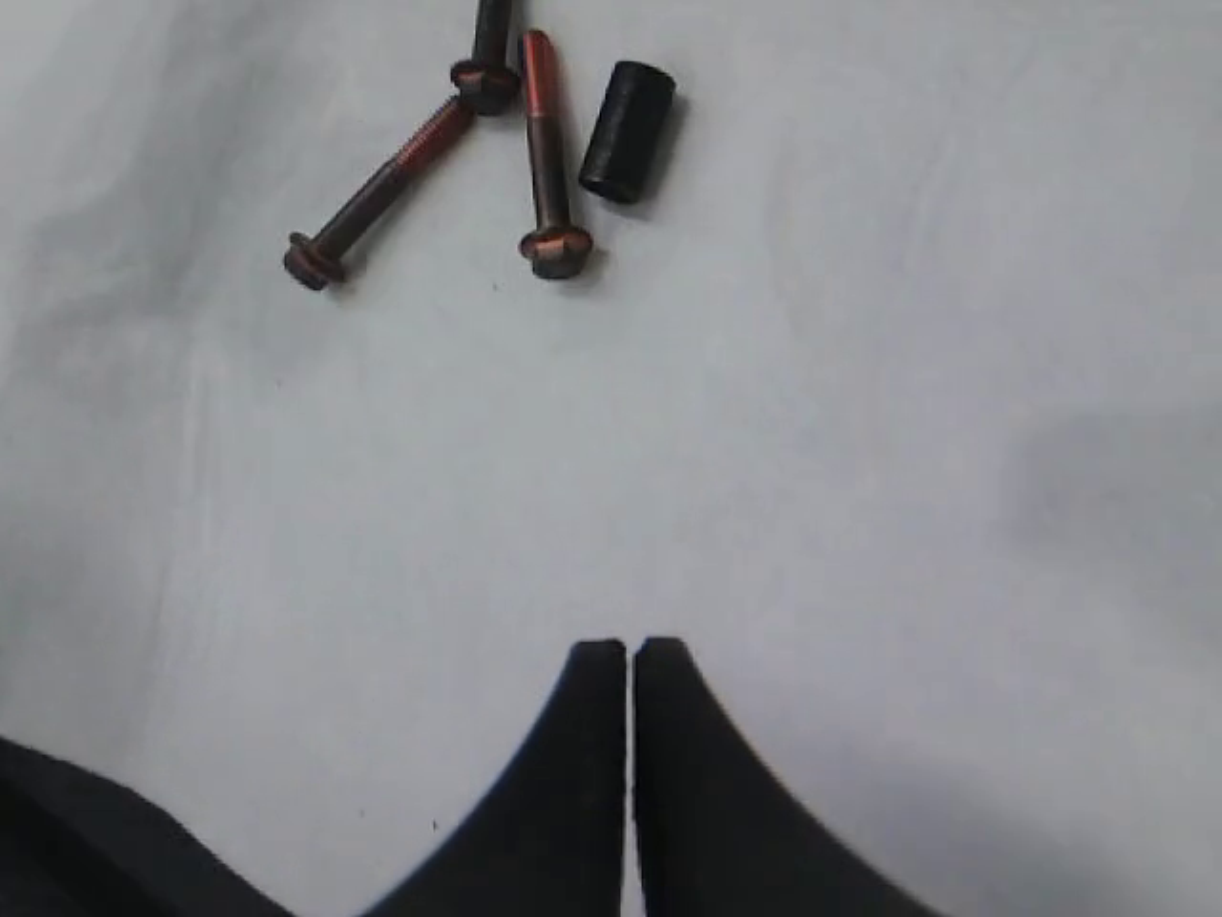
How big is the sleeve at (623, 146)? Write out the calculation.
Actual size: about 3.2 cm
Opposite edges: (606, 199), (650, 65)
Size in the image = sqrt((650 - 606)^2 + (199 - 65)^2) = 141 px
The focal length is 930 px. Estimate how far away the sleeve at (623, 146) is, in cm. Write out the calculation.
Depth = focal length * actual size / size in the image = 930 * 3.2 / 141 = 21.1 cm
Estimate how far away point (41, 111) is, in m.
0.307
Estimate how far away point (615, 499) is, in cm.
23.2
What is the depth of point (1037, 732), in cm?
19.4
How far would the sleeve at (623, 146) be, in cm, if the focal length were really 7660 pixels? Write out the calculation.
Depth = focal length * actual size / size in the image = 7660 * 3.2 / 141 = 173.8 cm
